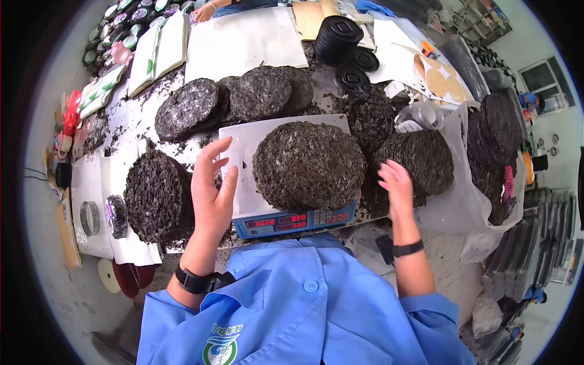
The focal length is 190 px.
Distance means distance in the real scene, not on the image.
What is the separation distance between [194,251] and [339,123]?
0.430 m

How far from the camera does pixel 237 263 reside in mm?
419

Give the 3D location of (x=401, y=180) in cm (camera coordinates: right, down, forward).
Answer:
(20.4, -1.6, 37.6)

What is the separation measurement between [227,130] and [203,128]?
21.3 centimetres

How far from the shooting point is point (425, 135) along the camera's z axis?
17.98 inches

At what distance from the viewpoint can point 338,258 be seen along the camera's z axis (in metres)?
0.319

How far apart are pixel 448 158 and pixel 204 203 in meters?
0.644

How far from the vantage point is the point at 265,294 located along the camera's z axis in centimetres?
20.6

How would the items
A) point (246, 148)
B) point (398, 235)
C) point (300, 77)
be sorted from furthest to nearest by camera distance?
point (300, 77), point (246, 148), point (398, 235)

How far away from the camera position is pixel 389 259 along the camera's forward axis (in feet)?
1.251

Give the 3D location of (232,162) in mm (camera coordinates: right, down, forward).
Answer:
(-184, -63, 419)

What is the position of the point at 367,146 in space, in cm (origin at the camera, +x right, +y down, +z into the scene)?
(21.1, -15.0, 64.1)

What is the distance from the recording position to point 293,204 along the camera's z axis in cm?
40.5

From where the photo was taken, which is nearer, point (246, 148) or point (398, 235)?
point (398, 235)

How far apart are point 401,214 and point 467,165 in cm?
35.4

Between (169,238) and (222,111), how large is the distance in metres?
0.424

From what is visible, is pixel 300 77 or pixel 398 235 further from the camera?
pixel 300 77

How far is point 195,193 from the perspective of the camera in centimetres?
21.0

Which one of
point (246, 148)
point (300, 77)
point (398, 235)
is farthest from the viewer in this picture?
point (300, 77)

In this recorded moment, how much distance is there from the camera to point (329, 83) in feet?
2.207

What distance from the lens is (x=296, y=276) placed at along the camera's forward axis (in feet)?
0.828

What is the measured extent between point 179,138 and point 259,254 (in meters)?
0.493
